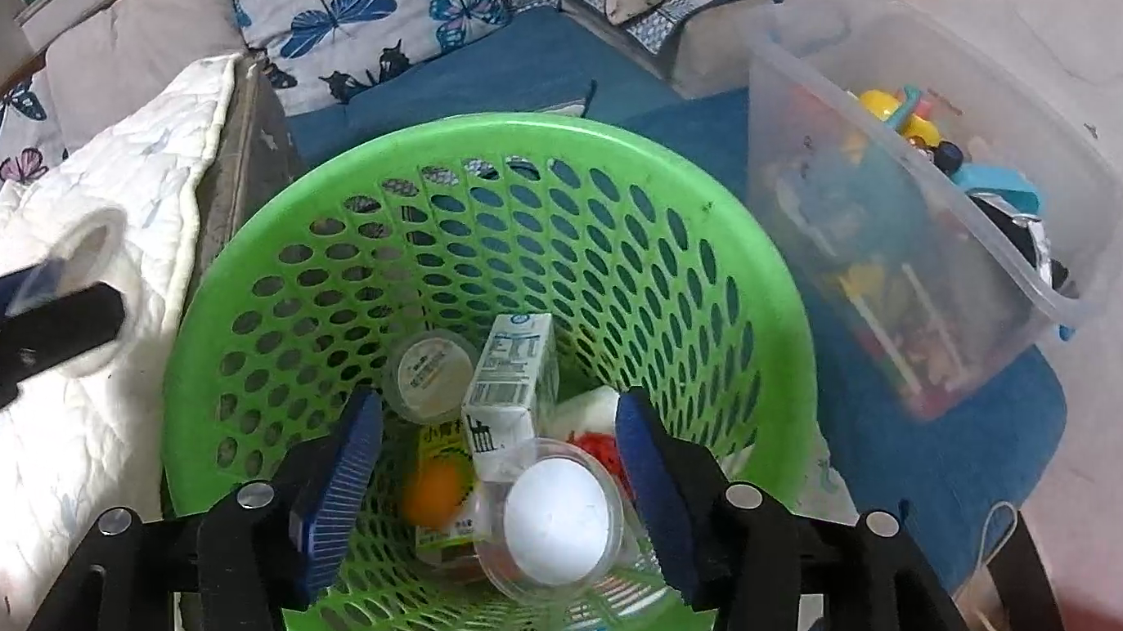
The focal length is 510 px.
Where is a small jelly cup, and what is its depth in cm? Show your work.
Position in the image: (428, 375)
Edges: (412, 423), (442, 330)
Apparent span = sqrt((442 - 412)^2 + (423 - 330)^2) = 98 px
True span: about 6.8 cm
Depth = focal length * true span / apparent span = 510 * 6.8 / 98 = 35.4 cm
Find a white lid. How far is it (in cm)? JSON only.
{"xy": [555, 522], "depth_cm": 25.2}
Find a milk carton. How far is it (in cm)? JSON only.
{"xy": [510, 387], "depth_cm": 28.8}
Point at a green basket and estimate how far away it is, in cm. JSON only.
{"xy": [494, 130], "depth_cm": 26.0}
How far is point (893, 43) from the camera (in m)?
0.469
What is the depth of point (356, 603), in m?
0.175
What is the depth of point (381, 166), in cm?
26.4
